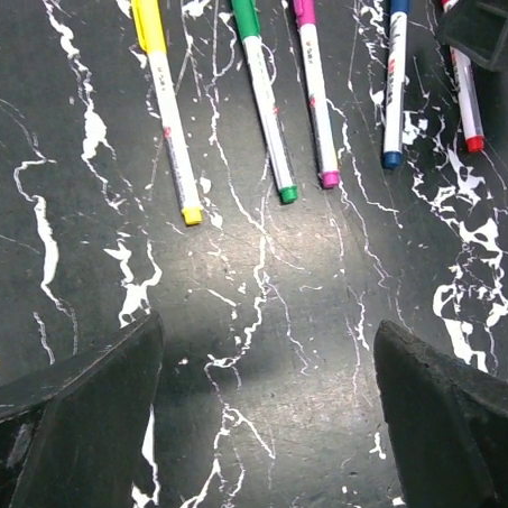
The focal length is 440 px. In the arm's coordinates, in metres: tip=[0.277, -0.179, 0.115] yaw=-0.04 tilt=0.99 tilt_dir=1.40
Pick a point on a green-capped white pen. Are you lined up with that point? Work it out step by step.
Green-capped white pen: pixel (265, 111)
Spot straight below the gripper: (234, 324)
Gap right in the image ≈ 0.015 m
Gap up in the image ≈ 0.123 m
Image right, in the arm's axes = (cos(yaw), sin(yaw)) = (cos(-0.04), sin(-0.04)) = (0.999, -0.040)
Image up, in the arm's axes = (-sin(yaw), cos(yaw)) = (0.040, 0.999)
Move = gap right * image right + gap up * image up = 0.015 * (0.999, -0.040) + 0.123 * (0.040, 0.999) = (0.020, 0.122) m
New position = tip + move = (0.277, -0.179) + (0.020, 0.122) = (0.297, -0.057) m
Length of the move = sqrt(0.020^2 + 0.122^2) = 0.124 m
Lined up (within 0.02 m)? 0.124 >= 0.02, so no
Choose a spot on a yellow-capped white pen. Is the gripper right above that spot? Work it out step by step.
Yellow-capped white pen: pixel (172, 123)
Spot straight below the gripper: (234, 324)
Gap right in the image ≈ -0.037 m
Gap up in the image ≈ 0.111 m
Image right, in the arm's axes = (cos(yaw), sin(yaw)) = (cos(-0.04), sin(-0.04)) = (0.999, -0.040)
Image up, in the arm's axes = (-sin(yaw), cos(yaw)) = (0.040, 0.999)
Move = gap right * image right + gap up * image up = -0.037 * (0.999, -0.040) + 0.111 * (0.040, 0.999) = (-0.033, 0.112) m
New position = tip + move = (0.277, -0.179) + (-0.033, 0.112) = (0.244, -0.067) m
Length of the move = sqrt((-0.033)^2 + 0.112^2) = 0.117 m
Lined up (within 0.02 m)? 0.117 >= 0.02, so no
